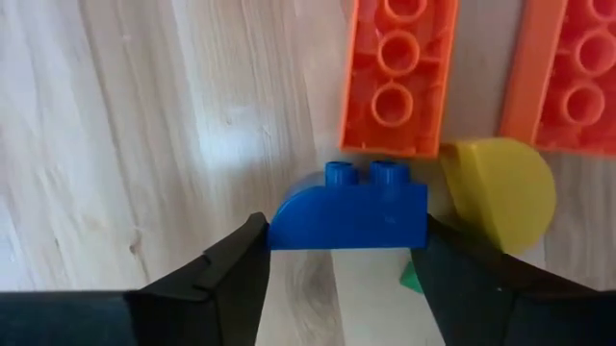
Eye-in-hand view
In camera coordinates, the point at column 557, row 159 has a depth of 122 mm.
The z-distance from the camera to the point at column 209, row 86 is 116 mm.
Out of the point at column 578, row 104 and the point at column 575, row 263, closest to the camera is the point at column 578, row 104.
